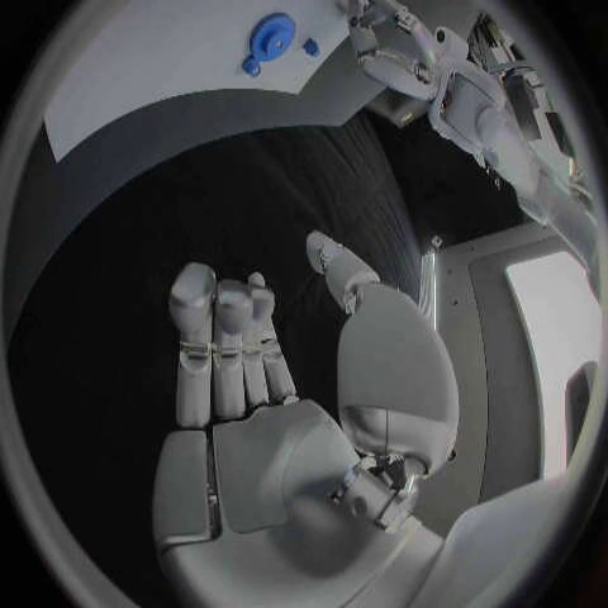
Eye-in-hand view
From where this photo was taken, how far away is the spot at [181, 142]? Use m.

It's about 0.191m away.

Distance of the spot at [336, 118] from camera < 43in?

yes

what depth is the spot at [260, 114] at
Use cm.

Its depth is about 26.9cm.

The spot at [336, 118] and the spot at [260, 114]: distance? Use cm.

roughly 41.2cm

